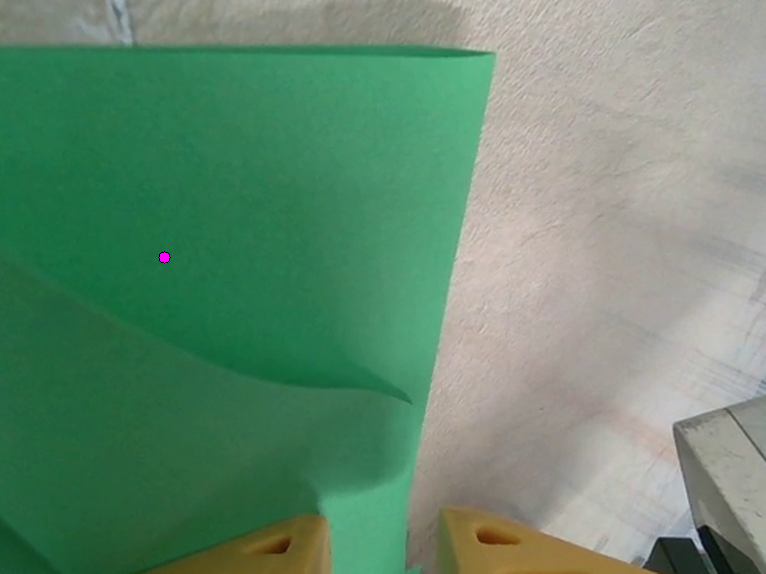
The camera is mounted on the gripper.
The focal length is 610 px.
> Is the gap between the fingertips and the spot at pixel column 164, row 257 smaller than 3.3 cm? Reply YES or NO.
NO.
